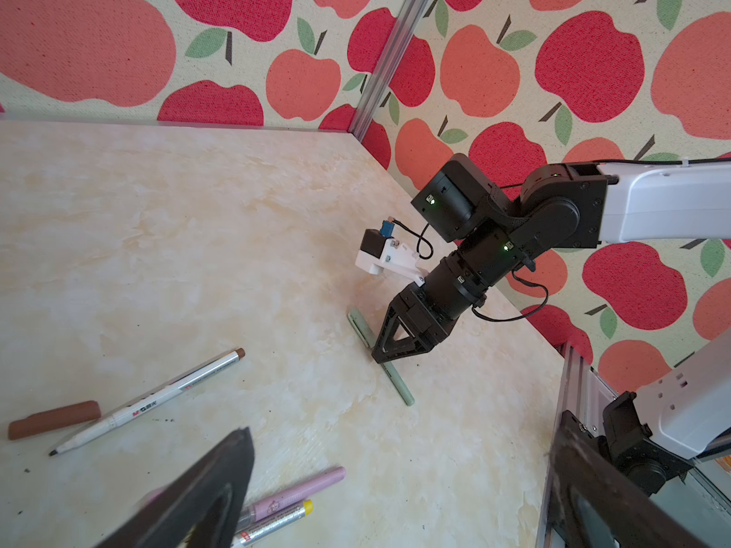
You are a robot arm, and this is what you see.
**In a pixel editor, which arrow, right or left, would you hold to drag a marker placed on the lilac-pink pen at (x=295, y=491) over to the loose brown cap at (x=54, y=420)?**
Left.

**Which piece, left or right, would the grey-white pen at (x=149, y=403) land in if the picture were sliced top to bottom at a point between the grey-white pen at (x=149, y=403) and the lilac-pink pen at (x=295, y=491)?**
Left.

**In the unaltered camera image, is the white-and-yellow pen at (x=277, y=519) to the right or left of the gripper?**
Left.

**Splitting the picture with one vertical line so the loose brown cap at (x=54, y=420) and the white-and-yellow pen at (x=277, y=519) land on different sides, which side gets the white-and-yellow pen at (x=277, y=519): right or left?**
Right.

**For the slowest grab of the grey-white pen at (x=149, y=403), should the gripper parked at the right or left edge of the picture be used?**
Right.

